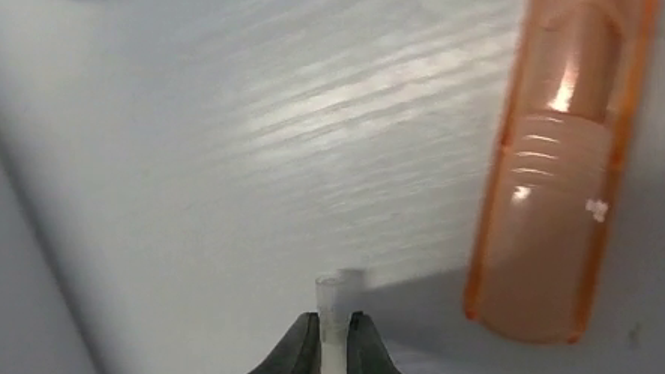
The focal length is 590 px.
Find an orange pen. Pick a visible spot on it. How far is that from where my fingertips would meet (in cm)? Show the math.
Where the fingertips would meet: pixel (335, 329), depth ≈ 14.9 cm
Orange pen: pixel (590, 18), depth ≈ 10.7 cm
Forward = object depth − fingertip depth = 10.7 − 14.9 = -4.2 cm
Right of the fingertips ≈ 4.8 cm
Down from the fingertips ≈ -6.2 cm
Distance = √(forward² + right² + down²) = √((-4.2)² + 4.8² + (-6.2)²) = 8.9 cm
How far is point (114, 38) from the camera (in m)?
0.155
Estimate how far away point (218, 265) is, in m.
0.163
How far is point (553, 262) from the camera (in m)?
0.121
